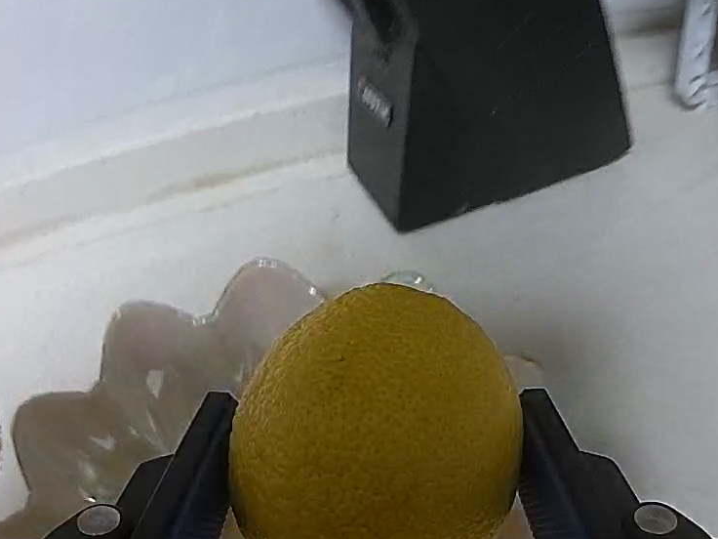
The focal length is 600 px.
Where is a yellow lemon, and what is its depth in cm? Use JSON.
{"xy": [378, 425], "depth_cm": 9.0}
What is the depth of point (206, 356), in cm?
23.7
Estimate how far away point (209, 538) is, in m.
0.091
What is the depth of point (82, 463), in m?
0.202
